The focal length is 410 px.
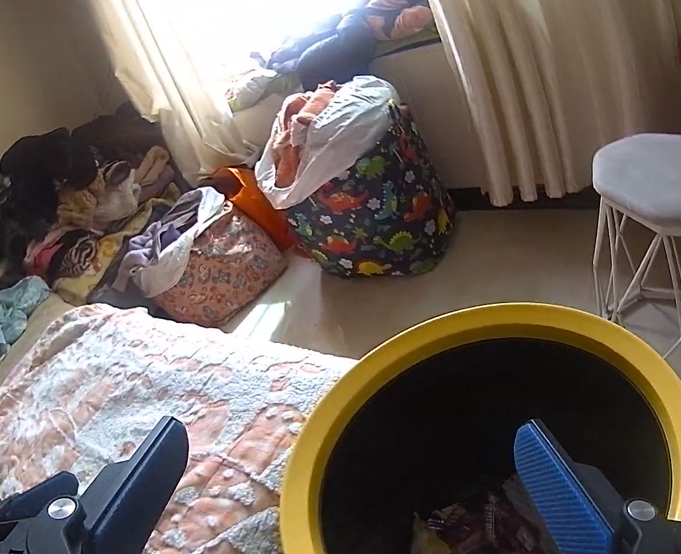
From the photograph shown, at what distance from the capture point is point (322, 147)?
1.07 meters

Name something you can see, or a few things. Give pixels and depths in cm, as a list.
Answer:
- yellow-rimmed bin (315,539): 21.1 cm

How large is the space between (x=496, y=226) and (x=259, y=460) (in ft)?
4.01

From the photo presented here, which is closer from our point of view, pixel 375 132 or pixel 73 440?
pixel 73 440

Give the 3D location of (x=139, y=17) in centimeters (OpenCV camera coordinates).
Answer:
(-87.9, -115.4, 134.9)

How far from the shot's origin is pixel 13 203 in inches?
53.25

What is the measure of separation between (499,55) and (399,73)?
400 mm

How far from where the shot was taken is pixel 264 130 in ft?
5.64

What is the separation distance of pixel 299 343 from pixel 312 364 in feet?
2.85

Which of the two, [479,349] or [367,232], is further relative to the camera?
[367,232]

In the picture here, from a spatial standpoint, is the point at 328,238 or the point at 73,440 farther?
the point at 328,238

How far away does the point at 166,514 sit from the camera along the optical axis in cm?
27.8

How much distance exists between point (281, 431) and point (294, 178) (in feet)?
3.05

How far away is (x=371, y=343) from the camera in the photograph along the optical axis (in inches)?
44.37

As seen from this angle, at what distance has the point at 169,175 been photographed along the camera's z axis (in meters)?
1.81

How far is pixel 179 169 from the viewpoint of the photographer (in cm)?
182.3

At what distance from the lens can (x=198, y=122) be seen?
63.60 inches

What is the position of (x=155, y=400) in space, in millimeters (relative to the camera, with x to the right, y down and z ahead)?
(-219, 140, 425)
